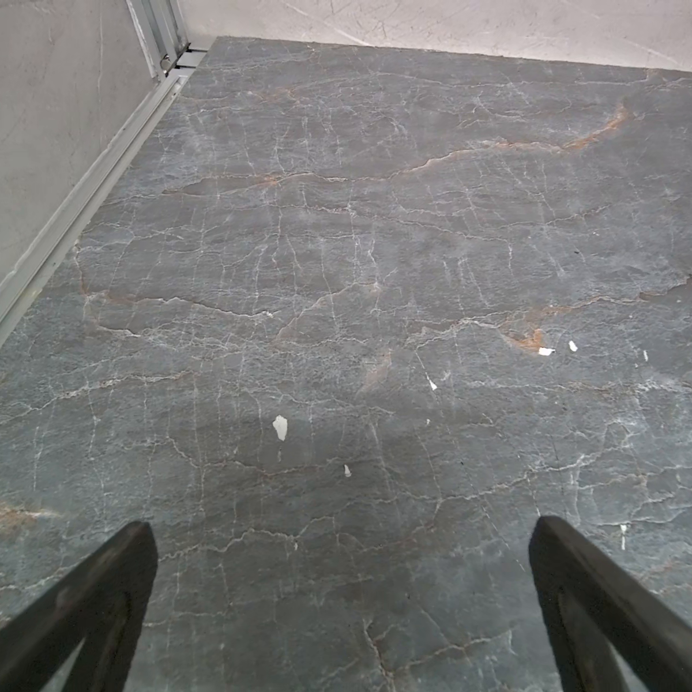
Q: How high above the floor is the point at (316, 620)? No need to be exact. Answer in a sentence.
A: Its height is 0cm.
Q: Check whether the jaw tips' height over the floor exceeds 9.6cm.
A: no
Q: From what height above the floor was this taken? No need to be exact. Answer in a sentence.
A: The camera is at 16cm.
